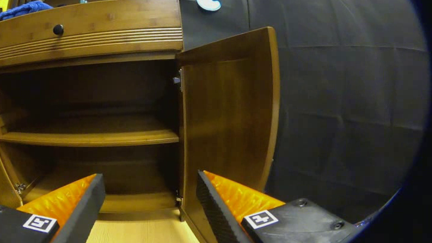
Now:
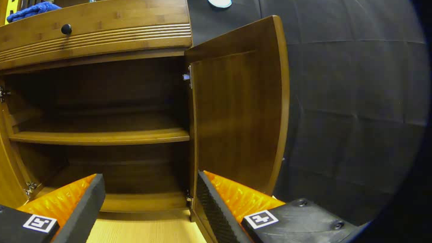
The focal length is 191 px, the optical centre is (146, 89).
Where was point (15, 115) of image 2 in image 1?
[3, 115]
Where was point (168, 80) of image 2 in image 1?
[157, 82]
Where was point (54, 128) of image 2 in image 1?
[42, 129]
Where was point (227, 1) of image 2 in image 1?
[217, 4]
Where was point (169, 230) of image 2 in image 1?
[160, 229]
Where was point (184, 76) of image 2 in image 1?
[175, 79]
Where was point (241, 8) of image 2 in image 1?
[229, 12]
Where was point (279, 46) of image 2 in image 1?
[272, 55]
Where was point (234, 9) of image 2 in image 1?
[223, 13]
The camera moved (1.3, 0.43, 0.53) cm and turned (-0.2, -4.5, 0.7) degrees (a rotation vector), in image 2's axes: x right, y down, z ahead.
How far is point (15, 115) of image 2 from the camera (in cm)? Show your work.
Same point in image 1: (3, 115)
Lens distortion: too large to triangulate
Estimated depth ≈ 53.4 cm
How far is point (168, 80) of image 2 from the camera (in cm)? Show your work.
Same point in image 1: (157, 82)
Lens distortion: small
Without the rotation = (157, 82) rotated by (0.2, 4.5, -0.7) degrees = (172, 81)
Parallax in x = 172 - 168 = 4 px, too small to triangulate
Estimated depth ≈ 80.5 cm
